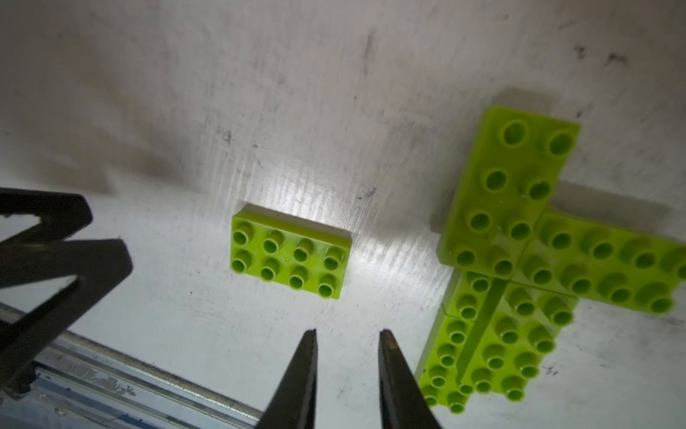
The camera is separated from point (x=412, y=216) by 5.0 in.
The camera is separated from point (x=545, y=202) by 3.8 in.
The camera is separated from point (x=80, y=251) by 4.0 in.
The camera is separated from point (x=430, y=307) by 5.6 in.
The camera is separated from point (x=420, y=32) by 4.1 in.
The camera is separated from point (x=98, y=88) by 4.8 in.
